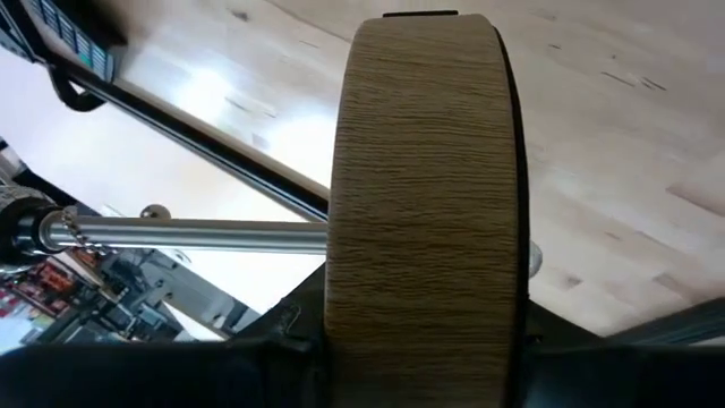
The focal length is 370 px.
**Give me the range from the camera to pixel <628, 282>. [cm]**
35.2 centimetres.

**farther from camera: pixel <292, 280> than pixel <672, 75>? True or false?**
True.

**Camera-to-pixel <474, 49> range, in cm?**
8.1 centimetres.

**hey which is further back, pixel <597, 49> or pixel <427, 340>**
Pixel <597, 49>.

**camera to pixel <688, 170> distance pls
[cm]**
25.2 centimetres.

